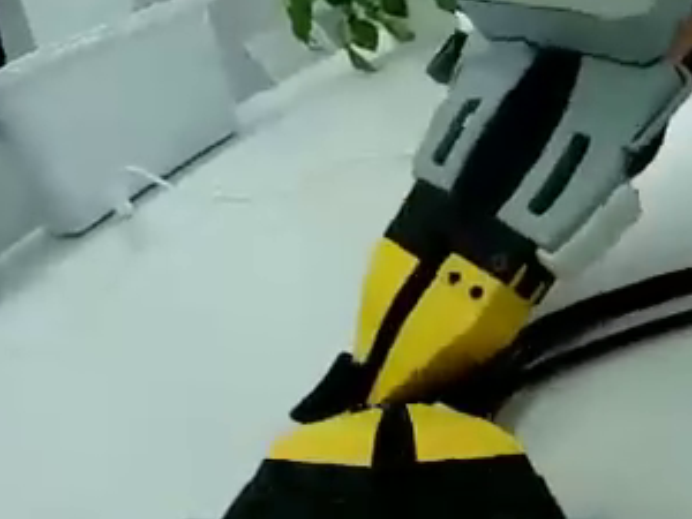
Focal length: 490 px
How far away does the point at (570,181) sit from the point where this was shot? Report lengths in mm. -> About 121 mm
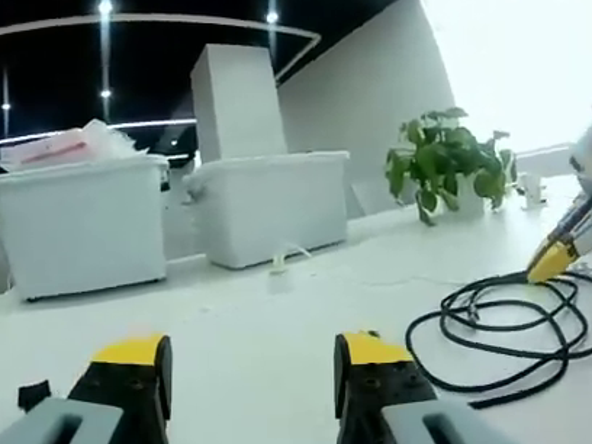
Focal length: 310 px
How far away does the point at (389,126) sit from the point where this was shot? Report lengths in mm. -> About 2895 mm
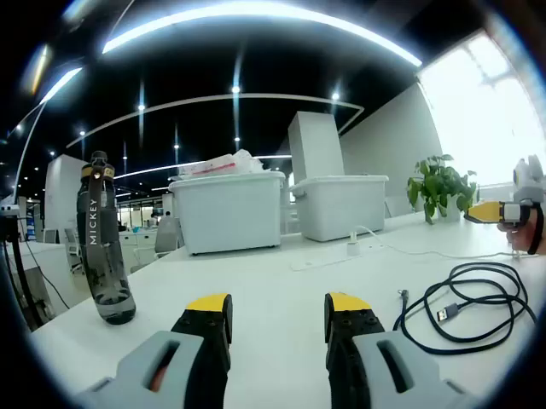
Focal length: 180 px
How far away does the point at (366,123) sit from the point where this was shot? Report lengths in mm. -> About 3199 mm
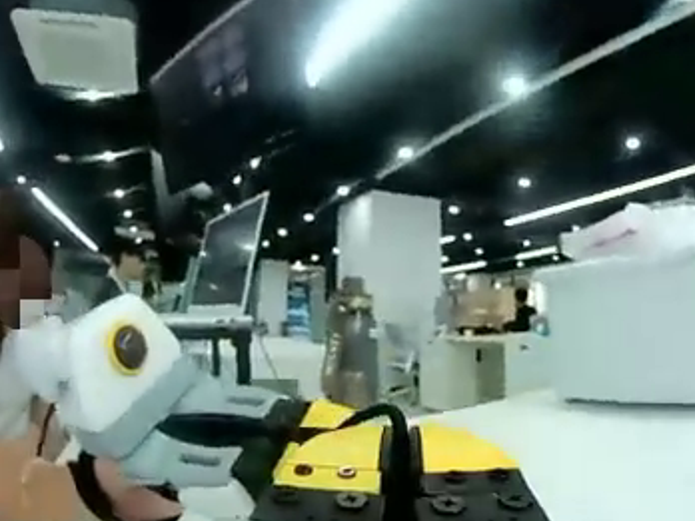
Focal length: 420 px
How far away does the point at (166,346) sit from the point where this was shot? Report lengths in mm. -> About 213 mm
